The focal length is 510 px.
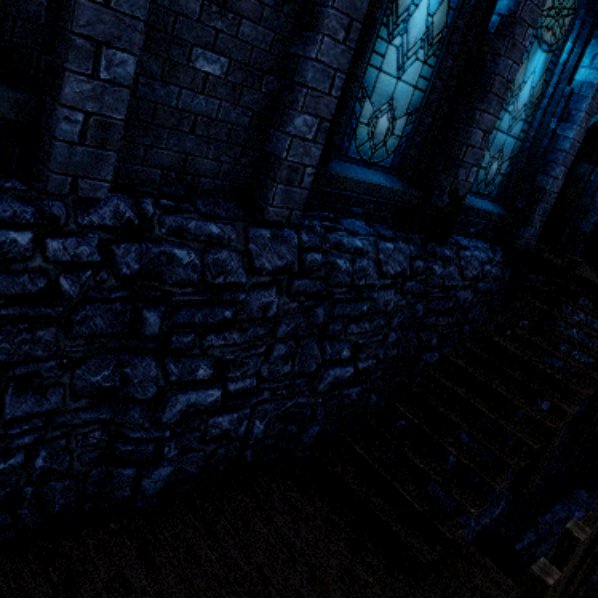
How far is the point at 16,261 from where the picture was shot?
157 inches

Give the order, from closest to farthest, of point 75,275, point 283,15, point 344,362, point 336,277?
point 75,275 < point 283,15 < point 336,277 < point 344,362

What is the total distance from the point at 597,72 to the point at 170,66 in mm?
7478

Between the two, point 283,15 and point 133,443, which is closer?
point 283,15

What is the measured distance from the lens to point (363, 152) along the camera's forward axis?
6.32 metres

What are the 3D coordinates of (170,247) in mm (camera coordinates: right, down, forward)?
(-1108, -474, 4694)

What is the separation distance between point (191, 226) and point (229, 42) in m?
1.70

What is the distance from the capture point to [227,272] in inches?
200

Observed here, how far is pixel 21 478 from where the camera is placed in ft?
15.3

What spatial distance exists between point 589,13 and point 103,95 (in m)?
7.94

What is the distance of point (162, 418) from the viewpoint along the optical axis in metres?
5.18

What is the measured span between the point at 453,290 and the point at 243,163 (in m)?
4.15

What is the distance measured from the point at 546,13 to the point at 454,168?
9.75 feet

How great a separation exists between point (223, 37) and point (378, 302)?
3.63m

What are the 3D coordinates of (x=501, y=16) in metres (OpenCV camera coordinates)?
(2.70, -3.77, 6.34)

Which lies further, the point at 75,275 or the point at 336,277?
the point at 336,277

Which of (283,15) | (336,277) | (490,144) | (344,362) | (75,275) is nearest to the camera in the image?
(75,275)

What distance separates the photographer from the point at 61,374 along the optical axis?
15.0ft

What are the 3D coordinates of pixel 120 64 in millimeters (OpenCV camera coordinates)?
(-1268, -1710, 3816)

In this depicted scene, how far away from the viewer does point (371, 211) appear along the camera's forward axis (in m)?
6.82

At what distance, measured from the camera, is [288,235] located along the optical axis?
5.54 metres

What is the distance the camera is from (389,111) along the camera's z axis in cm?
625
